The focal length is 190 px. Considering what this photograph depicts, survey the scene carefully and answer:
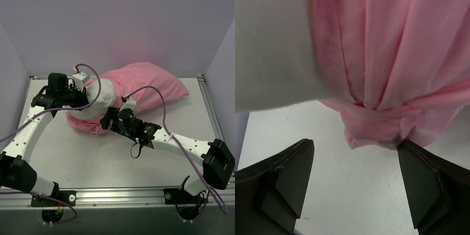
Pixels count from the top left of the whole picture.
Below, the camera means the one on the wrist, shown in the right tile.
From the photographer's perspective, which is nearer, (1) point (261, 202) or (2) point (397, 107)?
(1) point (261, 202)

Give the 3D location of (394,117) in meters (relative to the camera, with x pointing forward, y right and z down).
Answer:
(0.111, 0.024, 0.000)

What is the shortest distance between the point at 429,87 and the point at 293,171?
8.4cm

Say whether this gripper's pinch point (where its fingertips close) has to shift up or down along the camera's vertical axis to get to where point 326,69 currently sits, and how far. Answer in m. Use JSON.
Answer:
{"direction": "up", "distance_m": 0.041}

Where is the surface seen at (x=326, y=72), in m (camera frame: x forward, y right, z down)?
(0.092, -0.012, -0.021)

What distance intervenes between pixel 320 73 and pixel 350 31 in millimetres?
24

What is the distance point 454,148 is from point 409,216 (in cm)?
12.1

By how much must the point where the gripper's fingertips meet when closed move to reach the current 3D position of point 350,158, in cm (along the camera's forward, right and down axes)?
(20.9, -0.3, 5.8)

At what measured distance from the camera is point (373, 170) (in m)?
0.328

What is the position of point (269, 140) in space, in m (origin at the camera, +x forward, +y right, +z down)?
(0.514, -0.219, 0.062)

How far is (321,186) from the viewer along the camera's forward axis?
0.391 meters

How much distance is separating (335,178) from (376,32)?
0.333m

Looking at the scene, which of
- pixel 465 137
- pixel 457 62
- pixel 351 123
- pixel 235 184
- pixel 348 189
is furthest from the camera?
pixel 348 189

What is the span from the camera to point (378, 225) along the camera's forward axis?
1.022 ft

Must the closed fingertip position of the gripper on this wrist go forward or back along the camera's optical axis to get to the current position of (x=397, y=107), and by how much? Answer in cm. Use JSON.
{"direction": "back", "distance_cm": 4.4}

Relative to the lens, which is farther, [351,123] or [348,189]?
[348,189]

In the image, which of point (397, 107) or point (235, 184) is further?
point (397, 107)

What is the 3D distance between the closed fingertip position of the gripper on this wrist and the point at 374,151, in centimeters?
19.0

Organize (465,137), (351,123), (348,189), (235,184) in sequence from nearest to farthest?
(235,184) < (351,123) < (465,137) < (348,189)

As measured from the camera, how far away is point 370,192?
32.7 centimetres

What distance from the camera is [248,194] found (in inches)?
2.48

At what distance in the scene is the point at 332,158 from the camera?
38.3cm

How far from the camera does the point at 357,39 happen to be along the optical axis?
0.085 m

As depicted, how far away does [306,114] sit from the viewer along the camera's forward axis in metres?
0.442

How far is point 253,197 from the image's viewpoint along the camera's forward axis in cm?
6.6

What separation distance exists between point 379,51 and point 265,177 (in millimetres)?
72
